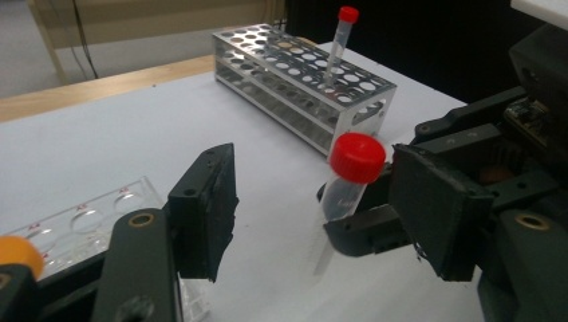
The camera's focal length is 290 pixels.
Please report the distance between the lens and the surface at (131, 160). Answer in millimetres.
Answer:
I'd estimate 311 mm.
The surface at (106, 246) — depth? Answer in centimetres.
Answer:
It's 16.3 cm away.
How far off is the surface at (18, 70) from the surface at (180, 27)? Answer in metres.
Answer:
Approximately 1.118 m.
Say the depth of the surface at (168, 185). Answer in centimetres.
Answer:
Estimated at 28.9 cm.
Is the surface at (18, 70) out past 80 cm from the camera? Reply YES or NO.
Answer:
YES
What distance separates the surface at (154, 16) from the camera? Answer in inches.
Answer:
It's roughly 54.9 in from the lens.
